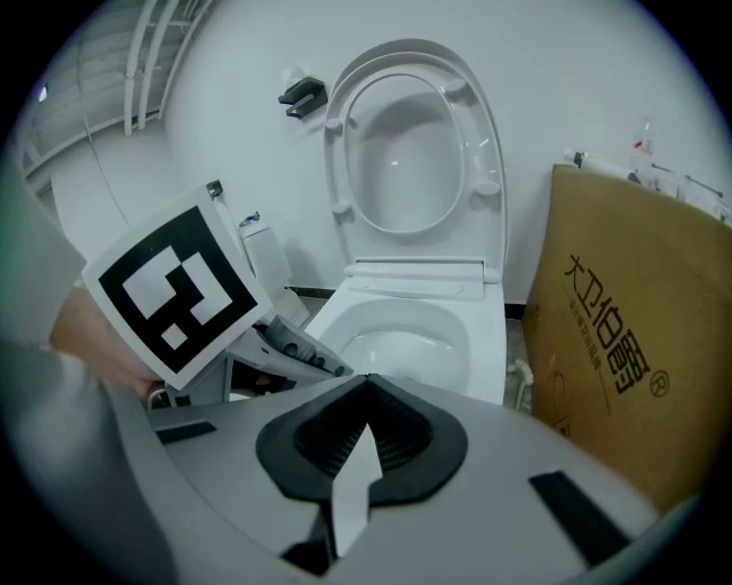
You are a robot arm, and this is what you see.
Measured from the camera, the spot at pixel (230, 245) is 6.2 cm away.
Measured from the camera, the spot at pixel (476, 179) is 23.9 cm away.
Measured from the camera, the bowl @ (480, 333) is 23.9 cm away.
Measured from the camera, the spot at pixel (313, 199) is 77.5 cm away.
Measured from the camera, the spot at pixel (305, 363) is 13.9 cm away.
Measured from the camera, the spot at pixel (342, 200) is 37.8 cm away.
